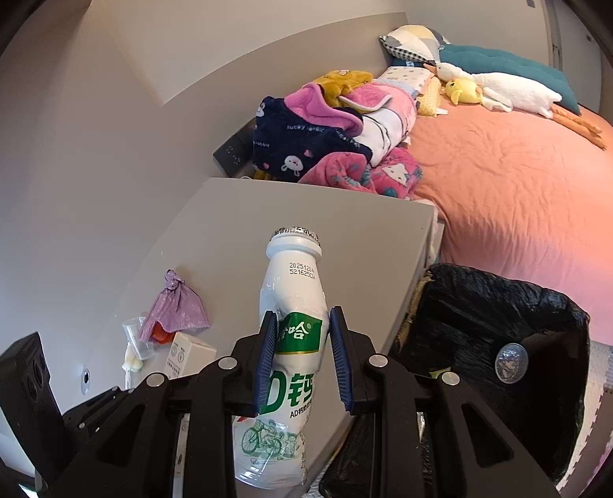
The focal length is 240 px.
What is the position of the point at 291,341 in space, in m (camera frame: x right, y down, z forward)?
(-0.006, 0.040, 0.099)

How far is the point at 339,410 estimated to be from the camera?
7.21 inches

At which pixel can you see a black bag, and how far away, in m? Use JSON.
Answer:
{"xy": [500, 330], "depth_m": 0.309}

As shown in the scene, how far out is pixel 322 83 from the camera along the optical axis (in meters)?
0.56

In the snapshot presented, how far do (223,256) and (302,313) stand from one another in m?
0.28

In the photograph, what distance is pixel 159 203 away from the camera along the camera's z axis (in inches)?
17.83

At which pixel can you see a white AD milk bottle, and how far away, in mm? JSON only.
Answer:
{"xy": [287, 345], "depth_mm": 100}

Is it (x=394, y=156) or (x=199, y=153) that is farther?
(x=394, y=156)

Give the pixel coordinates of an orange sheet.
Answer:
(520, 180)

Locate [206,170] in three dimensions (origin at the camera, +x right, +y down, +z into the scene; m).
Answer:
(-0.238, -0.190, 0.527)

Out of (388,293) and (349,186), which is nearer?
(388,293)

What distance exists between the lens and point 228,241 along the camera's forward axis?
1.208 ft

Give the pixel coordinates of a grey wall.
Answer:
(86, 129)

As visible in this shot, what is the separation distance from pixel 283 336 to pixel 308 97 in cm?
51.3

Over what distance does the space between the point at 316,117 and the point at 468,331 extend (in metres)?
0.54

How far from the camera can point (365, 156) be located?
474 millimetres

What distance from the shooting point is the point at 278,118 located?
482 millimetres

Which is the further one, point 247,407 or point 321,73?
point 321,73

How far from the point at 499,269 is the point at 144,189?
95.3 centimetres

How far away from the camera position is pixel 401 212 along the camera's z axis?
0.930ft

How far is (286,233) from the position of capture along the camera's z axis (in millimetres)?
133
